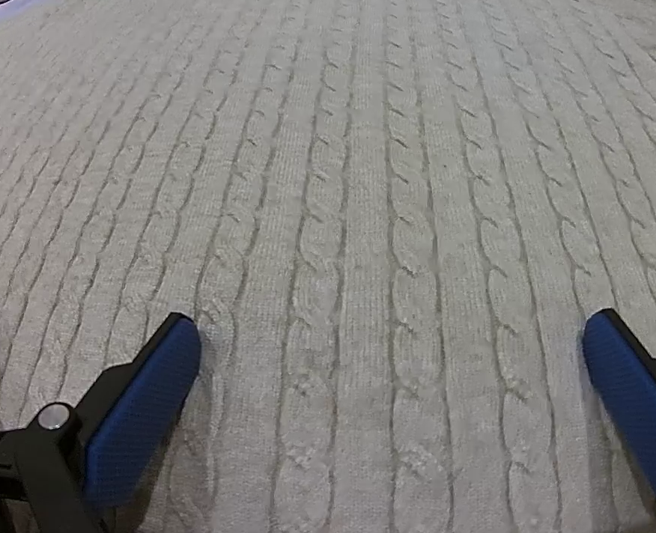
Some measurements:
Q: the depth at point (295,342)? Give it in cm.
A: Around 11.2 cm.
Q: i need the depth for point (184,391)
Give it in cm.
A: It's roughly 10.4 cm from the lens.
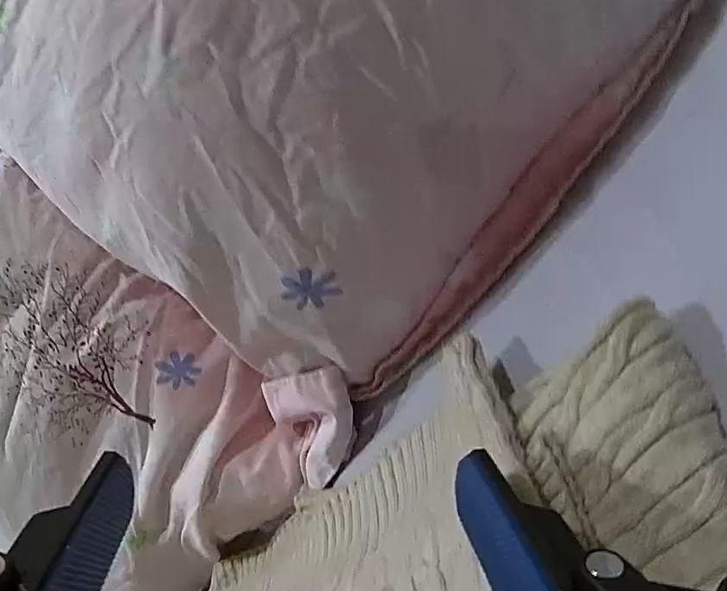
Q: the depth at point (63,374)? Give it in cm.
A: Around 28.6 cm.
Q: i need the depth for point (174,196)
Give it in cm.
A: It's roughly 20.2 cm from the lens.
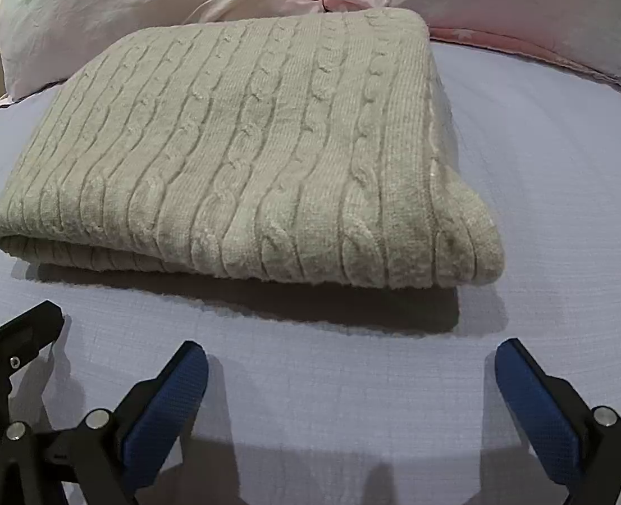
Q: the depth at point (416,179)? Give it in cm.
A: Around 8.8 cm.
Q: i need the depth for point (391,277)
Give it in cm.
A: It's roughly 9.7 cm from the lens.
